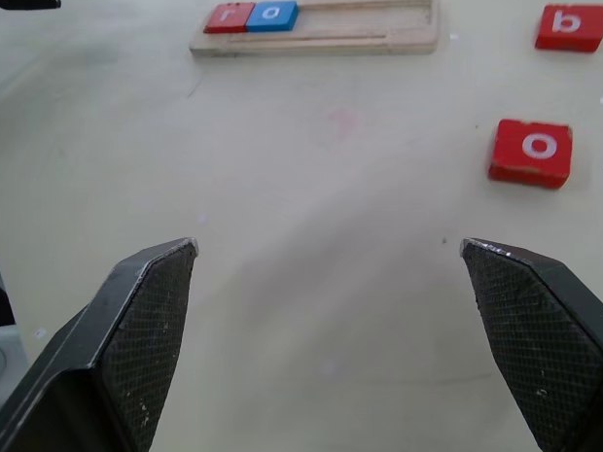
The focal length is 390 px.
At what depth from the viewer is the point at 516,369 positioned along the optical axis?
3.03 inches

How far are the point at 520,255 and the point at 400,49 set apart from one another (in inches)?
7.33

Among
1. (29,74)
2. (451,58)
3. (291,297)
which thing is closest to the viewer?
(291,297)

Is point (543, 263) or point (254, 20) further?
point (254, 20)

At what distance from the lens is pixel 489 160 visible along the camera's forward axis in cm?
17.6

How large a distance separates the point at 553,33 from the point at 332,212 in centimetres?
15.8

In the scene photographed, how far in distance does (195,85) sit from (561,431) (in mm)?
256

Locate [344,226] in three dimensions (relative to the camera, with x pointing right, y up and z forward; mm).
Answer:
(19, 0, 170)

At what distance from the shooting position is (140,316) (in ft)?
0.220

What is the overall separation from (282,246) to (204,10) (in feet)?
0.792

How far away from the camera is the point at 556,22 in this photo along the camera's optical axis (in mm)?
209

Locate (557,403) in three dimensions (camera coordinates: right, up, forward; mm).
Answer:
(44, -31, 65)

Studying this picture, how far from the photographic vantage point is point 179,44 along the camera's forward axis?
0.289 meters

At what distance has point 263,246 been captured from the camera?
17.2cm

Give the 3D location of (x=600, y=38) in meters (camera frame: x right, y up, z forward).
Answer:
(0.154, 0.097, 0.197)

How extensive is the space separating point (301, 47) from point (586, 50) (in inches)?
6.33

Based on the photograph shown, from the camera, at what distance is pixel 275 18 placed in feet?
0.866

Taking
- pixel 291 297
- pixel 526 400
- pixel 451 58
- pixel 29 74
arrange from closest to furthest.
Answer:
pixel 526 400
pixel 291 297
pixel 451 58
pixel 29 74

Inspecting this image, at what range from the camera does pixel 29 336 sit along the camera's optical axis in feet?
0.570

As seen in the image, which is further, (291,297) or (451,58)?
(451,58)

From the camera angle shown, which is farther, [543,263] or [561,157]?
[561,157]

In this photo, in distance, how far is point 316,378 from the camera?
13.4 cm

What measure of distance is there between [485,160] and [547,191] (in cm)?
2.9
